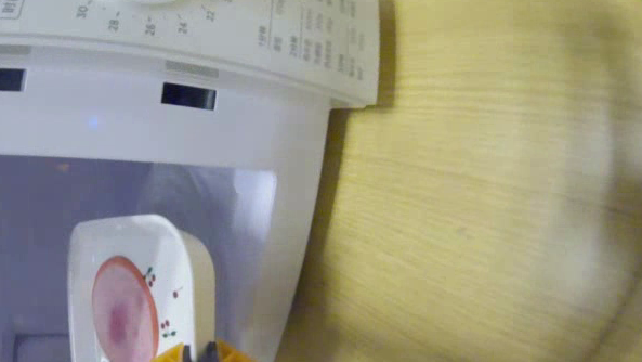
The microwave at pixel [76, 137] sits 10.2 centimeters from the camera.
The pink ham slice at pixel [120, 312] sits 16.9 centimeters from the camera.
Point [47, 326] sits 30.8 centimeters from the camera.
